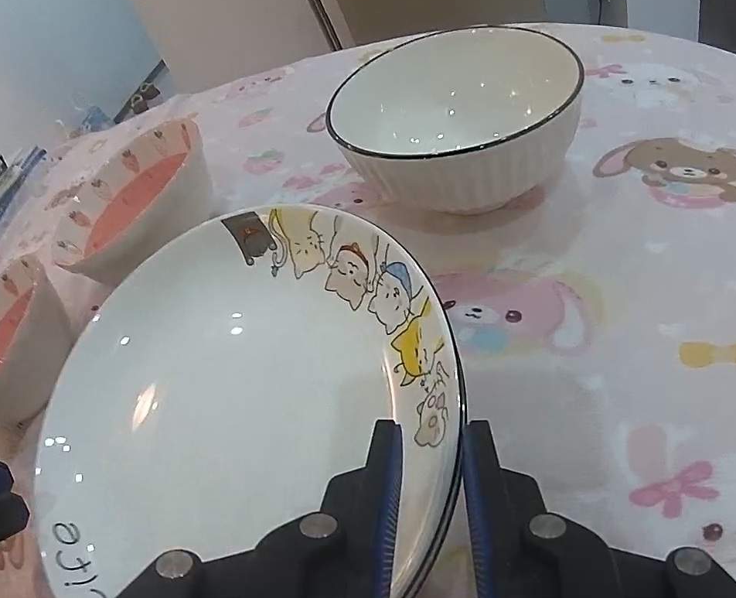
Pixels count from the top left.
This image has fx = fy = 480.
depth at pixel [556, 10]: 1404 mm.
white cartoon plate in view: Yep.
